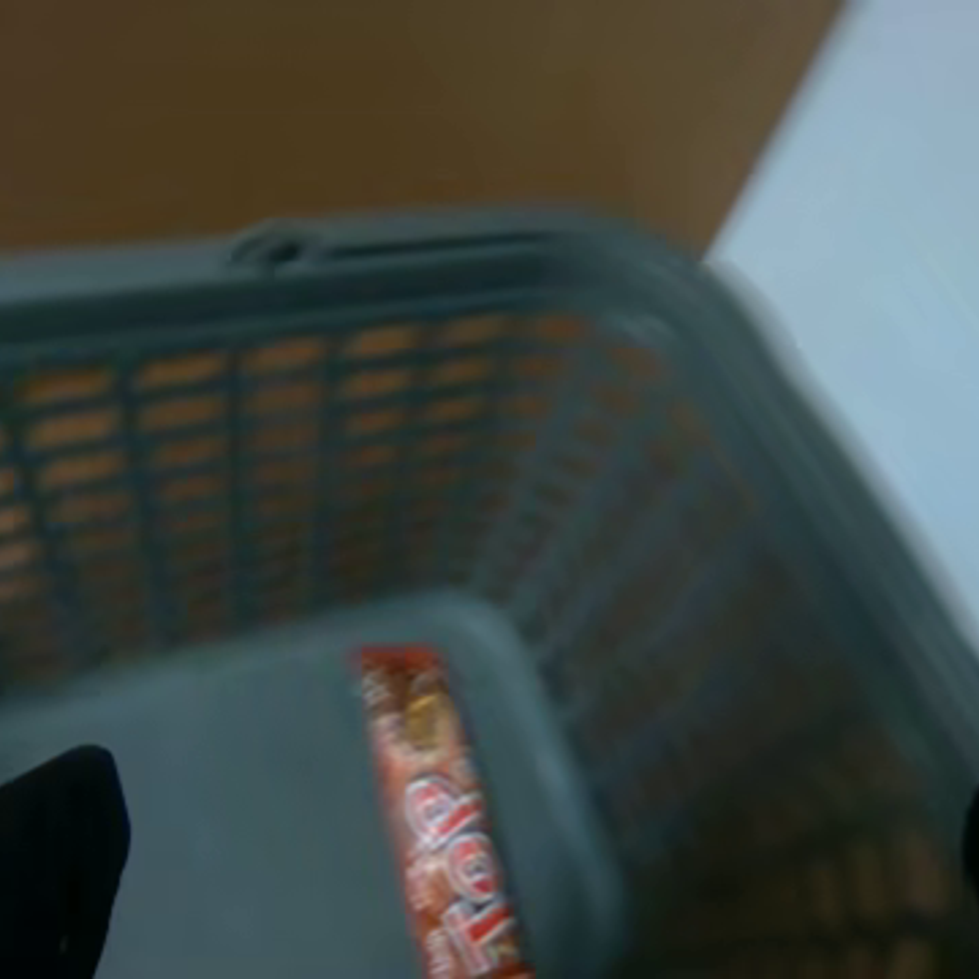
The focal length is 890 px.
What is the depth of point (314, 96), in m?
0.46
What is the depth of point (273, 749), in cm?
44.2
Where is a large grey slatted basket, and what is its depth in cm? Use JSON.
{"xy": [169, 466], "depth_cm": 34.2}
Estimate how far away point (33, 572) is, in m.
0.35
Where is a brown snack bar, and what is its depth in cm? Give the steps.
Location: (431, 789)
Opposite edges: (389, 827), (481, 802)
Size in pixels = √((481 - 389)² + (827 - 802)²) = 95 px
Physical size ≈ 4.8 cm
Distance = focal length × physical size / size in pixels = 890 × 4.8 / 95 = 45.0 cm
